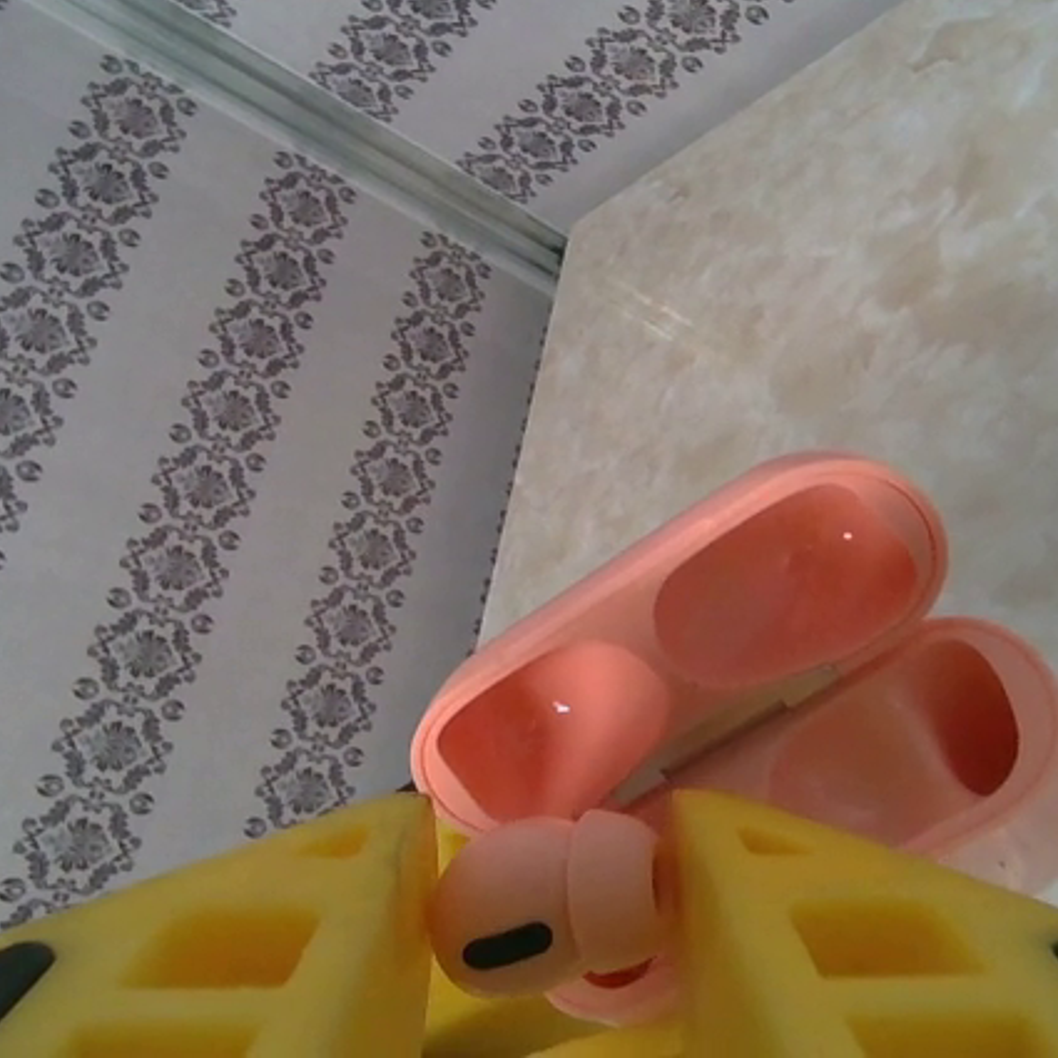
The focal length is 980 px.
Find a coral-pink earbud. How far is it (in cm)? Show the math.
Position in the image: (546, 902)
Endpoints: (428, 920), (657, 889)
Span in the image = √((657 − 428)² + (920 − 889)²) = 231 px
Real span ≈ 2.0 cm
Depth = focal length × real span ÷ span in the image = 980 × 2.0 ÷ 231 = 8.5 cm
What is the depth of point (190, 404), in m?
0.689
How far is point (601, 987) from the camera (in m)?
0.096
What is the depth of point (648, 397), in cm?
63.8
